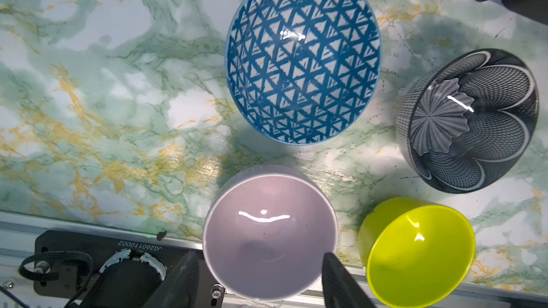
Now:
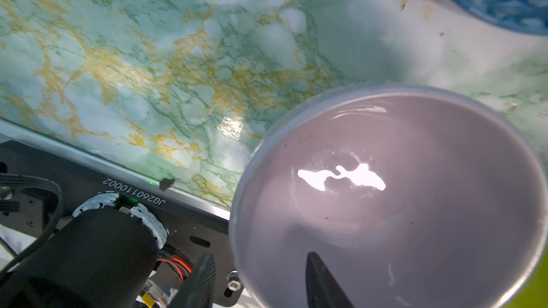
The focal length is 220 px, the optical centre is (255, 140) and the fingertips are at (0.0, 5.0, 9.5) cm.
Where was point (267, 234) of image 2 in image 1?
[228, 249]
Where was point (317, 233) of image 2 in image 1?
[259, 244]
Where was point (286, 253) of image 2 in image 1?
[242, 259]
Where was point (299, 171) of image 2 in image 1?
[240, 211]
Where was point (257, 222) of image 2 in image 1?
[219, 245]
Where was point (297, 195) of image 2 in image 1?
[241, 225]
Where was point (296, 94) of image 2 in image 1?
[233, 166]
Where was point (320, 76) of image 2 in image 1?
[244, 154]
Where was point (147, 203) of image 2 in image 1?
[150, 251]
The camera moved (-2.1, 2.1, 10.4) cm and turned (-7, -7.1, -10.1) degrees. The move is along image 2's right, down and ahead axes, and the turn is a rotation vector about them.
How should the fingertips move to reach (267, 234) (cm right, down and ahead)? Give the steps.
In image 1: (228, 249)
Lens distortion: small
Without the rotation = (228, 249) rotated by (7, 7.1, 10.1) degrees = (241, 213)
Disparity in x = 241 − 267 = -26 px
Pixels from centre = 241 − 255 = -14 px
Depth = (focal length × move right − pixels from centre × move ahead) / disparity = (220 × (-2.1) − (-14) × 10.4) / (-26) = (-462 − (-145.6)) / (-26) = -316.4 / (-26) = 12.2 cm
Right of the camera ≈ 0.7 cm
Down from the camera ≈ 4.9 cm
Offset = (right, down, depth) − fingertips = (0.7, 4.9, 12.2) − (0.0, 5.0, 9.5) = (0.7, -0.1, 2.7) cm
Between the fingers? no
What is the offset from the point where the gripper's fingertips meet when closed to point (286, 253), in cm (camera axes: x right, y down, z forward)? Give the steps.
In image 1: (242, 259)
Lens distortion: small
Without the rotation = (242, 259) rotated by (7, 7.1, 10.1) degrees = (252, 224)
Disparity in x = 252 − 286 = -34 px
Pixels from centre = 252 − 255 = -3 px
Depth = (focal length × move right − pixels from centre × move ahead) / disparity = (220 × (-2.1) − (-3) × 10.4) / (-34) = (-462 − (-31.2)) / (-34) = -430.8 / (-34) = 12.7 cm
Right of the camera ≈ 1.8 cm
Down from the camera ≈ 6.1 cm
Offset = (right, down, depth) − fingertips = (1.8, 6.1, 12.7) − (0.0, 5.0, 9.5) = (1.8, 1.1, 3.2) cm
Between the fingers? no
